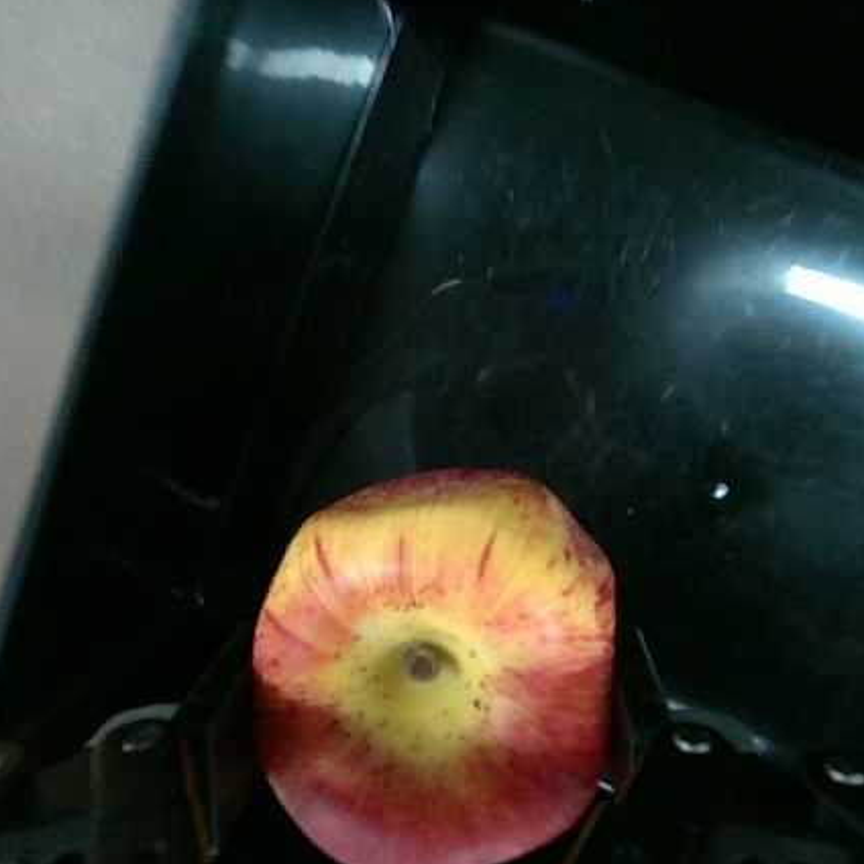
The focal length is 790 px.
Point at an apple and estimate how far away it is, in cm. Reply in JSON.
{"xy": [437, 620], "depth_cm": 12.8}
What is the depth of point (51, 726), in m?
0.201
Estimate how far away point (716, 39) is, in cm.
18.9
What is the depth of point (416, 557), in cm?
13.0
